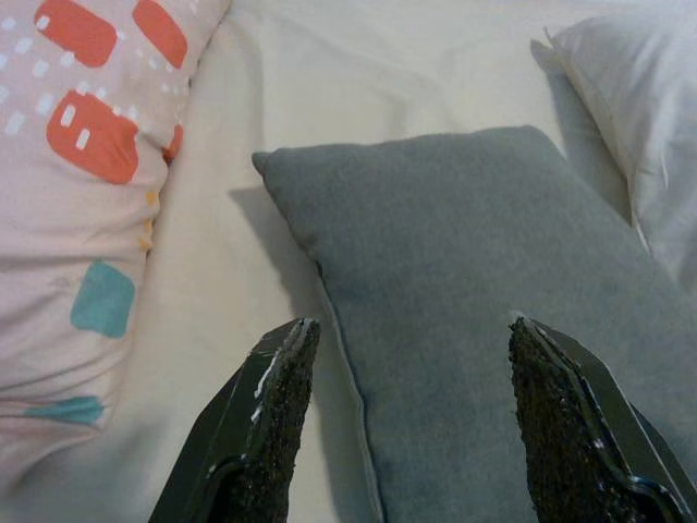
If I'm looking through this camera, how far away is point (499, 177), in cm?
about 31.3 cm

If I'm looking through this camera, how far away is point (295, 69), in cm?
about 54.0 cm

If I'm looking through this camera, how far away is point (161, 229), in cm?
about 38.9 cm

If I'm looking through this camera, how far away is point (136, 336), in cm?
about 33.9 cm

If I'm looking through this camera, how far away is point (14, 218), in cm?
about 26.6 cm

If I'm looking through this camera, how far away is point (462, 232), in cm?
about 28.2 cm

